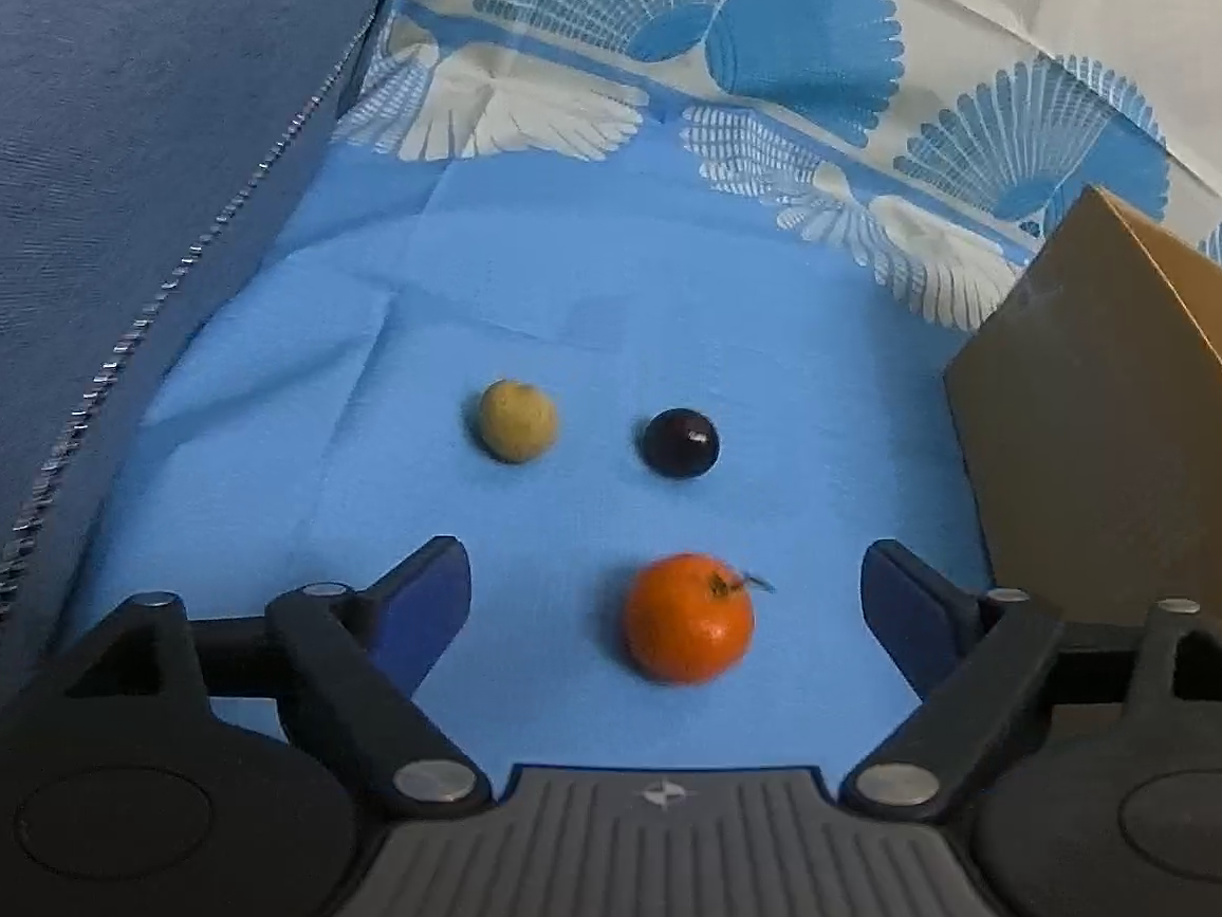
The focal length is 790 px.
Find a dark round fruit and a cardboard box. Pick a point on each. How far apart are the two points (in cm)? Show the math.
Dark round fruit: pixel (681, 441), depth: about 27.6 cm
Cardboard box: pixel (1221, 501), depth: about 21.3 cm
Gap in the image plane: about 18.1 cm
Depth gap = 27.6 - 21.3 = 6.3 cm
Distance = sqrt(gap in the image plane^2 + depth gap^2) = sqrt(18.1^2 + 6.3^2) = 19.2 cm
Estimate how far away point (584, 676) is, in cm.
21.2
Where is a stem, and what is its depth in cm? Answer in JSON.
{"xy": [732, 587], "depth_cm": 21.7}
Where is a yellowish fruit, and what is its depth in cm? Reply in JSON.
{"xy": [515, 421], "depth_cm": 24.8}
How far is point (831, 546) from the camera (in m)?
0.29
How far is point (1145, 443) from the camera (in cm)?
25.7
